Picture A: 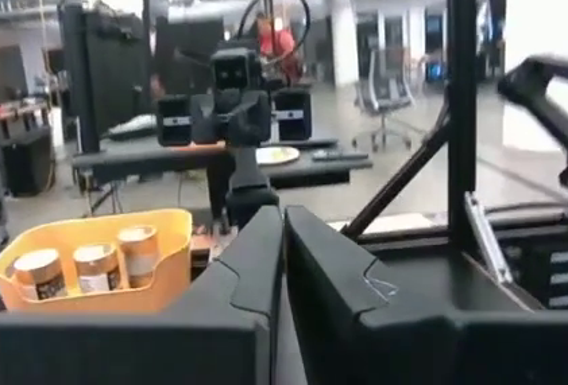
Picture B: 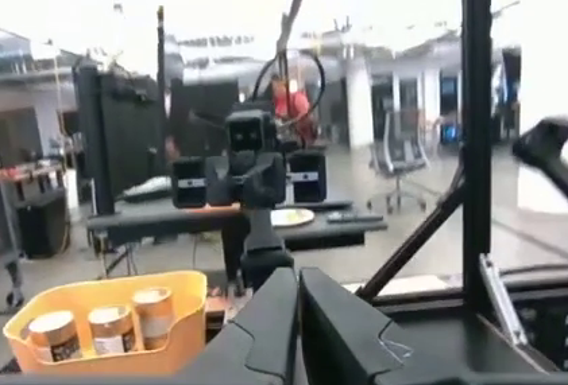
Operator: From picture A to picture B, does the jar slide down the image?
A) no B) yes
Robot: B
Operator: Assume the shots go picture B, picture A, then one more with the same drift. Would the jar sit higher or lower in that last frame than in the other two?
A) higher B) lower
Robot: A
